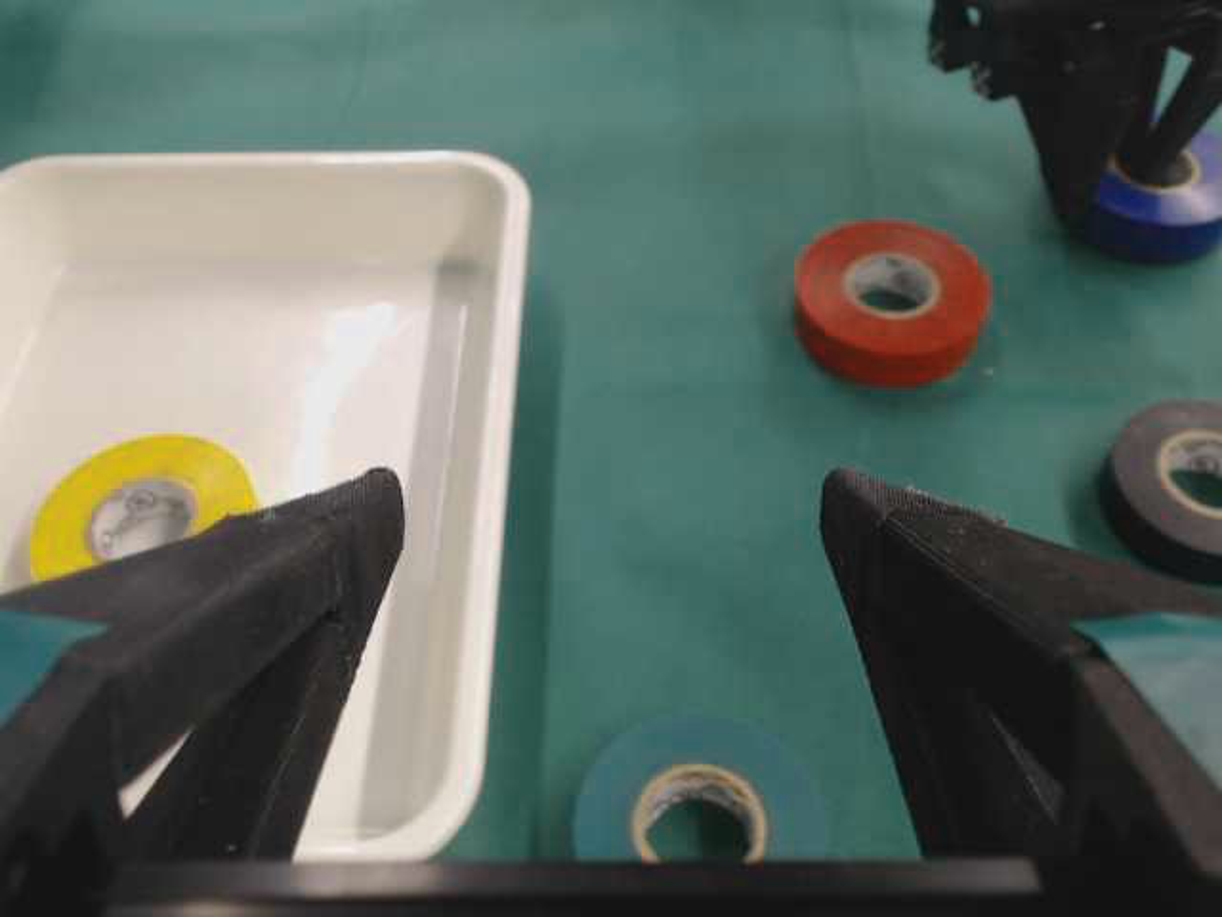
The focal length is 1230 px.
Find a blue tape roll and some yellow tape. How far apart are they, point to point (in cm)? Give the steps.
Blue tape roll: pixel (669, 749), depth ≈ 36.8 cm
Yellow tape: pixel (176, 486), depth ≈ 42.4 cm
Offset across the image ≈ 18.4 cm
Depth offset = 42.4 - 36.8 = 5.6 cm
Distance = √(offset across the image² + depth offset²) = √(18.4² + 5.6²) = 19.2 cm
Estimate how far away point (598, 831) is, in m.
0.353
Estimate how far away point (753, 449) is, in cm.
45.5
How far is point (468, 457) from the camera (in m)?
0.435
